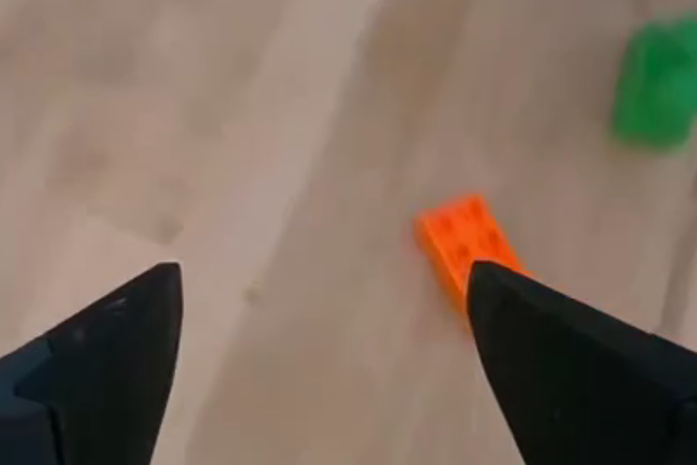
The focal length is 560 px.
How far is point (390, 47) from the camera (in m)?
0.304
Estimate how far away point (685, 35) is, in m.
0.269
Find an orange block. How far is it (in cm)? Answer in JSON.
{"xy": [462, 238], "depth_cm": 25.7}
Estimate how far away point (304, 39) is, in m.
0.304
